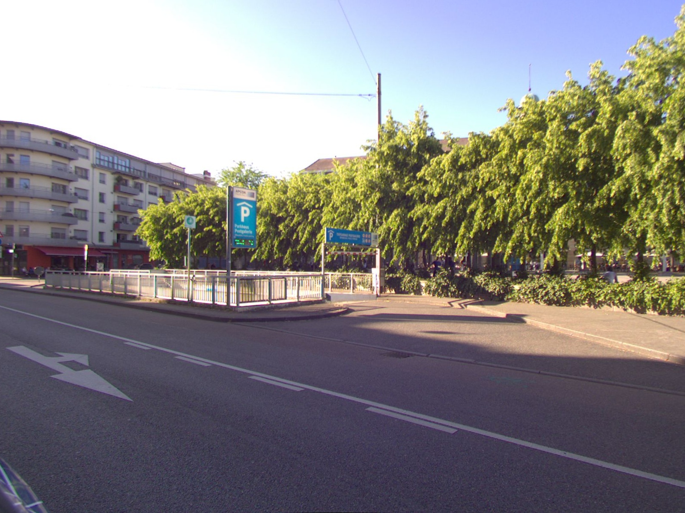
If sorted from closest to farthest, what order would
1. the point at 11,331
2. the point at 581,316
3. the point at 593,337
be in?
1. the point at 593,337
2. the point at 11,331
3. the point at 581,316

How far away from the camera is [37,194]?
5170cm

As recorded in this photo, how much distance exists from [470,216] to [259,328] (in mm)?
9484

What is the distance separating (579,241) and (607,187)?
15.7 ft

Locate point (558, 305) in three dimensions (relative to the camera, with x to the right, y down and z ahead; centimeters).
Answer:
(727, 161, 1442)

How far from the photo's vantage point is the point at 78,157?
56.6m

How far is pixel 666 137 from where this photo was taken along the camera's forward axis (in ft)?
34.2

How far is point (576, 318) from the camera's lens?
11.4 meters

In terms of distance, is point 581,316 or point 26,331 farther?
point 581,316

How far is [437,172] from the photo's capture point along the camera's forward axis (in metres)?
17.6

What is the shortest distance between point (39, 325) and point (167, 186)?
231 feet

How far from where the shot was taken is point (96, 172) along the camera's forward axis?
200 feet

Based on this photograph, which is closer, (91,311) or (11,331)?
(11,331)

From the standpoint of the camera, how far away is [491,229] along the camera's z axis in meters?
16.4

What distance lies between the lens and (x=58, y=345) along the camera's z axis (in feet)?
25.9

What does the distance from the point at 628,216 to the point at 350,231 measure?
12102 mm

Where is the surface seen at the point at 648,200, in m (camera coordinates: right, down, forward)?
(8.03, -1.42, 11.27)

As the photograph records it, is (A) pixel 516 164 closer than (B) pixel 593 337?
No

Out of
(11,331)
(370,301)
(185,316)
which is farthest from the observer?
(370,301)

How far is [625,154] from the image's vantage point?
11760 millimetres

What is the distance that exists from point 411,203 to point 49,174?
2065 inches

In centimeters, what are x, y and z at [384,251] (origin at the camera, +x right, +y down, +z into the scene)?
(204, -25, 2089)

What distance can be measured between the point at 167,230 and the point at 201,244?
133 inches
